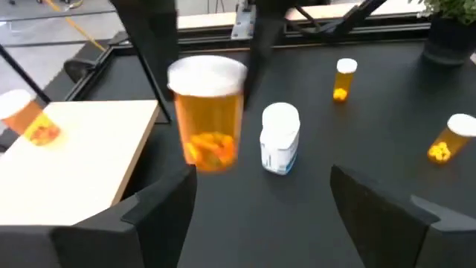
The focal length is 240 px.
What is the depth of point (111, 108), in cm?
36.9
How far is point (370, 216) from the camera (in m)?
0.077
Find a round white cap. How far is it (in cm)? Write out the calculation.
Pixel: (346, 63)
Edge pixels: (337, 65), (357, 65)
Apparent span = 357 − 337 = 20 px
True span ≈ 2.8 cm
Distance = focal length × true span ÷ apparent span = 240 × 2.8 ÷ 20 = 33.6 cm
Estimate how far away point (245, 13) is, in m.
0.577
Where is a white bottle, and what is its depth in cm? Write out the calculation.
Pixel: (281, 123)
Edge pixels: (260, 136), (297, 140)
Apparent span = √((297 − 260)² + (140 − 136)²) = 37 px
True span ≈ 4.2 cm
Distance = focal length × true span ÷ apparent span = 240 × 4.2 ÷ 37 = 27.2 cm
